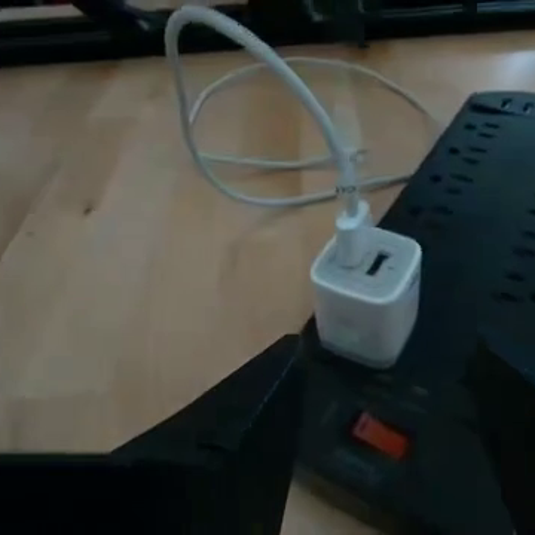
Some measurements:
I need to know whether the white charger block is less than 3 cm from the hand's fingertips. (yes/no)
no
